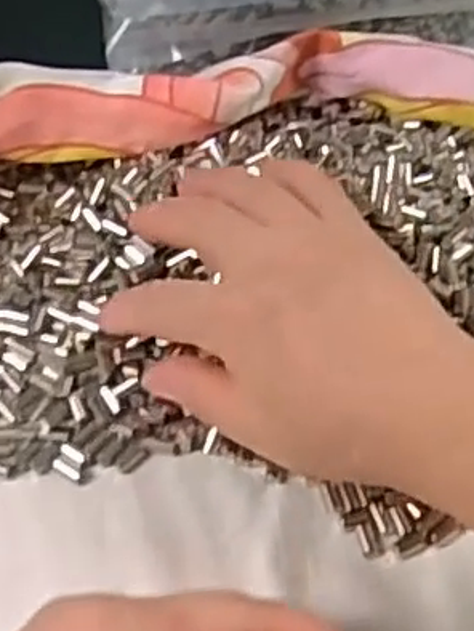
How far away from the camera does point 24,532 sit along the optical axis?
13.46 inches

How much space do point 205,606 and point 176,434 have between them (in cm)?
10.4

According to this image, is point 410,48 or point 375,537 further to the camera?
point 410,48

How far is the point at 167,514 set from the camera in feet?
1.132

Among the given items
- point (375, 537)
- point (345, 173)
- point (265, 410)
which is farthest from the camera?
point (345, 173)

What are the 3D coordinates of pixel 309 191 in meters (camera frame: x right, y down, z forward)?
(0.026, -0.045, 0.346)

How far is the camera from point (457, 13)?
43.1 cm

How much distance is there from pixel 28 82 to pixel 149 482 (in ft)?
0.543

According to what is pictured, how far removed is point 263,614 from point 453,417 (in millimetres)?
78

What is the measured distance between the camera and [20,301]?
38.2cm

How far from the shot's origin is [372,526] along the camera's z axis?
34.0 cm

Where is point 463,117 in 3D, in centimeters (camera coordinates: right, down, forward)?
(9.8, -8.6, 41.1)

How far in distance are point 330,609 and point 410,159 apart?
179 mm

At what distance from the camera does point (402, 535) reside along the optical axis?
33.8cm

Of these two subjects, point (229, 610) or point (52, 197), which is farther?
point (52, 197)

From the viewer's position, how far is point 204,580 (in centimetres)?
33.1

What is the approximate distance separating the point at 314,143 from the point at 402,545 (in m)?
0.162

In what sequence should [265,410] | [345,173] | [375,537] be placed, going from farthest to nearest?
[345,173], [375,537], [265,410]

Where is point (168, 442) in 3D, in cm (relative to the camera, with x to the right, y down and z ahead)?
(-2.4, 4.6, 35.7)

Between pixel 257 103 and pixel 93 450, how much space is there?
0.155 meters

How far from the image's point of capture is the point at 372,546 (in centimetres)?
33.7

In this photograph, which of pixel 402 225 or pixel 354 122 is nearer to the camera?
pixel 402 225

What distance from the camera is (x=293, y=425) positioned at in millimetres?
301
